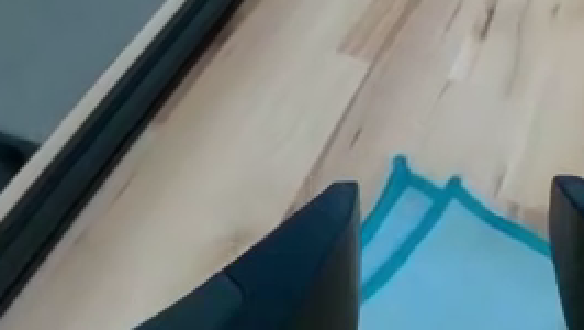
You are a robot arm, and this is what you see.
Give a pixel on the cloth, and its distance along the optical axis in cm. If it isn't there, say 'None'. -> (444, 322), 30.9 centimetres
